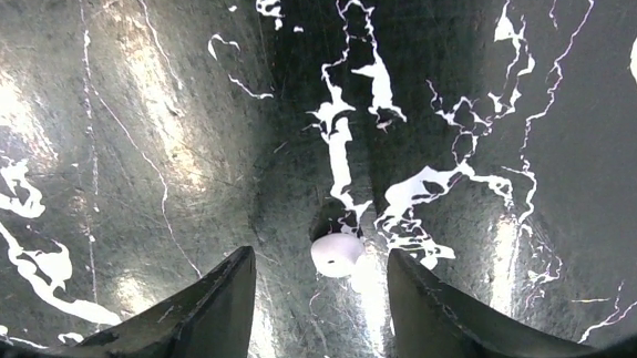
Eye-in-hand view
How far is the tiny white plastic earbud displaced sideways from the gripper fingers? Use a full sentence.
Measured sideways from the fingers, the position of the tiny white plastic earbud is 6 mm to the right.

